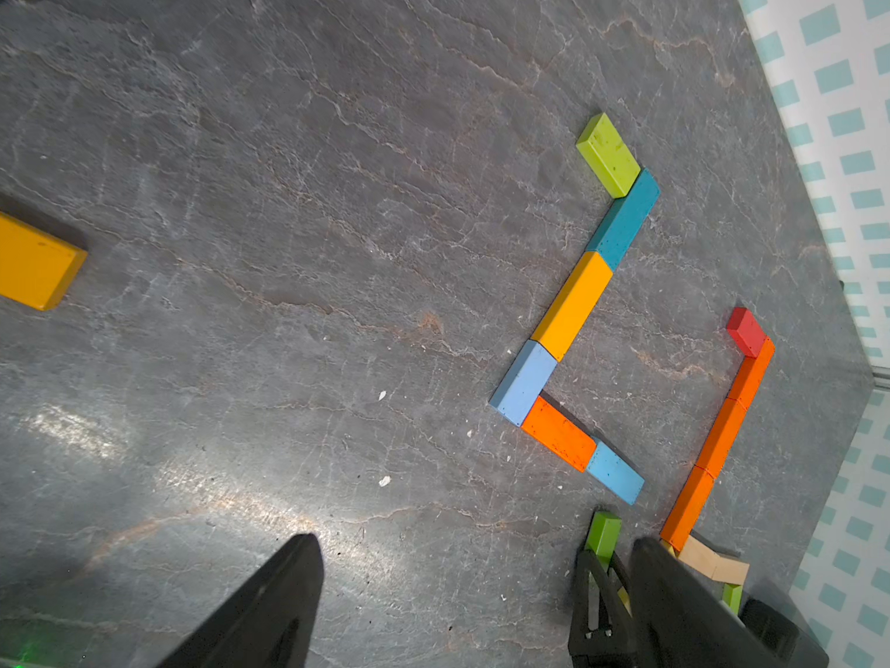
(1) Is the orange body block near (547, 424) leftward or rightward of the gripper?
Solution: Right.
(2) How far do I need to slide sideways to line up with the yellow block near (582, 290)? [centimetres]
Solution: 9.3 cm right.
(3) lateral delta fingertips to the light-blue block near (527, 375)
[centimetres]
Solution: 4.5 cm right.
